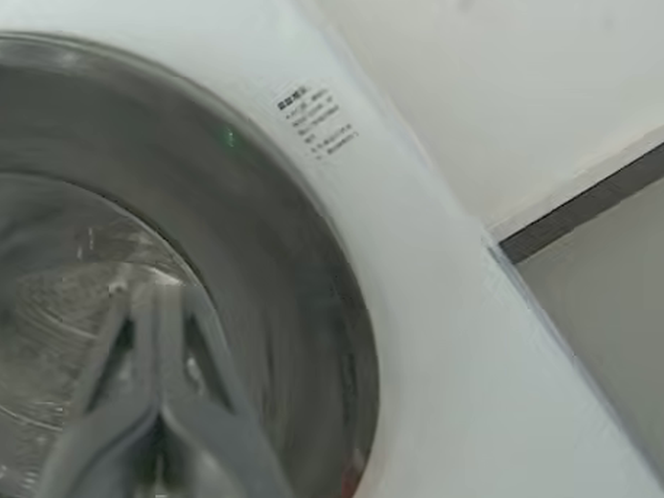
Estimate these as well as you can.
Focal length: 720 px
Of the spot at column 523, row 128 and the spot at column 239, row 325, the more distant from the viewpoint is the spot at column 523, row 128.
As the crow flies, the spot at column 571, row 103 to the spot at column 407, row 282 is 68.1 cm.
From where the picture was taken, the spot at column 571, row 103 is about 109.4 cm away.
